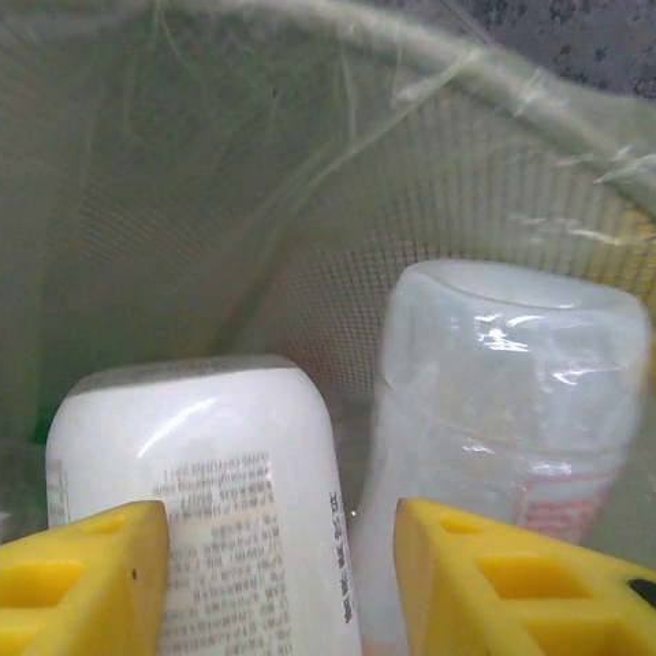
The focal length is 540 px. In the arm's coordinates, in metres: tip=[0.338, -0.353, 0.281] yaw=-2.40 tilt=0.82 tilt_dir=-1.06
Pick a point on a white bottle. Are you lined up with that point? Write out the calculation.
White bottle: pixel (540, 399)
Going straight down, the gripper lands at: (267, 529)
Error right in the image ~ 0.047 m
Error up in the image ~ 0.022 m
Image right, in the arm's axes = (cos(yaw), sin(yaw)) = (cos(-2.40), sin(-2.40)) = (-0.737, -0.675)
Image up, in the arm's axes = (-sin(yaw), cos(yaw)) = (0.675, -0.737)
Move = error right * image right + error up * image up = 0.047 * (-0.737, -0.675) + 0.022 * (0.675, -0.737) = (-0.020, -0.048) m
Target = tip + move = (0.338, -0.353) + (-0.020, -0.048) = (0.318, -0.401) m
Distance to move = sqrt((-0.020)**2 + (-0.048)**2) = 0.052 m
Lined up (within 0.02 m)? 0.052 >= 0.02, so no
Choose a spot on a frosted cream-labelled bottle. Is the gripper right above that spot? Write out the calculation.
Frosted cream-labelled bottle: pixel (224, 438)
Going straight down, the gripper lands at: (267, 529)
Error right in the image ~ -0.008 m
Error up in the image ~ 0.016 m
Image right, in the arm's axes = (cos(yaw), sin(yaw)) = (cos(-2.40), sin(-2.40)) = (-0.737, -0.675)
Image up, in the arm's axes = (-sin(yaw), cos(yaw)) = (0.675, -0.737)
Move = error right * image right + error up * image up = -0.008 * (-0.737, -0.675) + 0.016 * (0.675, -0.737) = (0.017, -0.006) m
Target = tip + move = (0.338, -0.353) + (0.017, -0.006) = (0.355, -0.359) m
Distance to move = sqrt(0.017**2 + (-0.006)**2) = 0.018 m
Lined up (within 0.02 m)? 0.018 < 0.02, so yes
